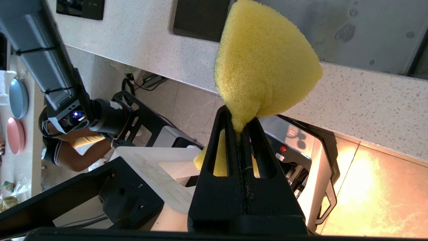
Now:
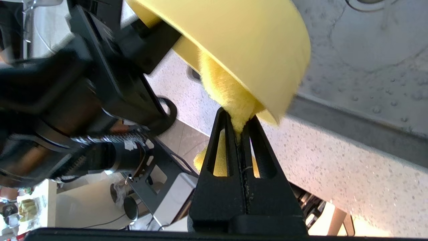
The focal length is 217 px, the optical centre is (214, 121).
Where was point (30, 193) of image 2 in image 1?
[12, 190]
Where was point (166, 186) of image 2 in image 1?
[151, 141]
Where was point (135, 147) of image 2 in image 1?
[120, 107]
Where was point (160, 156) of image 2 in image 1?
[145, 116]
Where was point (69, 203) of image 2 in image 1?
hidden
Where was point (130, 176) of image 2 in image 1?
[116, 138]
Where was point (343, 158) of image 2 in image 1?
hidden
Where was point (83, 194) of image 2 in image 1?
hidden
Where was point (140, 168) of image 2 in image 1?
[126, 129]
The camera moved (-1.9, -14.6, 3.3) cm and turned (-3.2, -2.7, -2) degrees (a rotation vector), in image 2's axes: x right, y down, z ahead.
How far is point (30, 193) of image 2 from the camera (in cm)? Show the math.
Same point in image 1: (12, 190)
Lens distortion: small
Corrected for the turn = (12, 190) rotated by (3.2, 2.7, 2) degrees = (31, 168)
Parallax in y = 168 - 193 = -25 px
Pixels from centre = 168 - 121 = 47 px
Depth = (focal length * move down - pixels from centre * move ahead) / parallax = (217 * (-14.6) - 47 * 3.3) / (-25) = (-3168.2 - 155.1) / (-25) = -3323.3 / (-25) = 132.9 cm
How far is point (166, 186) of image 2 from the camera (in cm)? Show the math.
Same point in image 1: (151, 141)
Lens distortion: small
Corrected for the turn = (151, 141) rotated by (3.2, 2.7, 2) degrees = (162, 127)
Parallax in y = 127 - 186 = -59 px
Pixels from centre = 127 - 121 = 6 px
Depth = (focal length * move down - pixels from centre * move ahead) / parallax = (217 * (-14.6) - 6 * 3.3) / (-59) = (-3168.2 - 19.8) / (-59) = -3188 / (-59) = 54.0 cm
